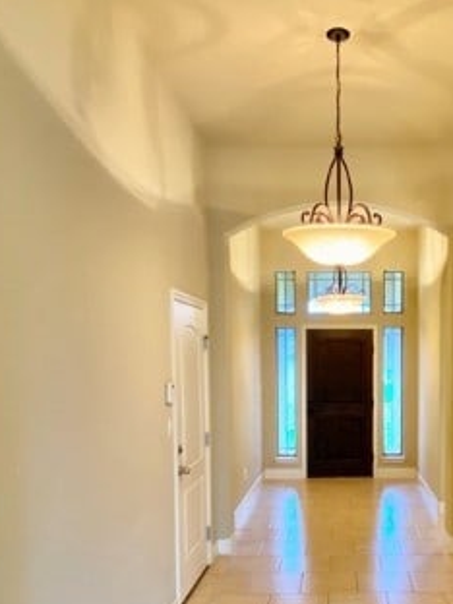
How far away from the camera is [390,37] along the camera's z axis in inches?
137

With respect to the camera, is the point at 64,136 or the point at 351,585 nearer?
the point at 64,136

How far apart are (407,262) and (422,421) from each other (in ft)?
6.99

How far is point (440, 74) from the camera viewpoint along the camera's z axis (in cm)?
388

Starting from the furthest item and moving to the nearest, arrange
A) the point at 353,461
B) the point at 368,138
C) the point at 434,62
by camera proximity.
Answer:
1. the point at 353,461
2. the point at 368,138
3. the point at 434,62

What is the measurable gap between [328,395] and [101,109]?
612 centimetres

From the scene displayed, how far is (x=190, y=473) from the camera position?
458 centimetres

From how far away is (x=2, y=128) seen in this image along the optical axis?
2296 mm

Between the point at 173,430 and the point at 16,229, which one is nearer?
the point at 16,229

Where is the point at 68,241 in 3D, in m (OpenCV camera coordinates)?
(-0.57, -0.20, 2.73)

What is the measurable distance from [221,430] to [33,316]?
3215 millimetres

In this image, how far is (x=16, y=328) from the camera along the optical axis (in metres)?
2.27

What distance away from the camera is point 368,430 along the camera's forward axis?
848cm

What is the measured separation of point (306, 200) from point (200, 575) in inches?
113

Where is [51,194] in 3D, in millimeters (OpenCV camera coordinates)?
(-592, -354, 2606)

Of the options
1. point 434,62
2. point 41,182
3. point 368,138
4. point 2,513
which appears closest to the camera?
point 2,513

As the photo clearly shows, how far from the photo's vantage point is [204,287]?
518 centimetres

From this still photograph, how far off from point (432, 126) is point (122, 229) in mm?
2485

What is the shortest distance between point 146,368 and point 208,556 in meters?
2.10

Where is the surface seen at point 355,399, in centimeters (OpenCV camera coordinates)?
(170, 130, 857)

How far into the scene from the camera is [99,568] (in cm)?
280

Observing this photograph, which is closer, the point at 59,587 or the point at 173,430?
the point at 59,587

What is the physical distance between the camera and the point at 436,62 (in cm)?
374
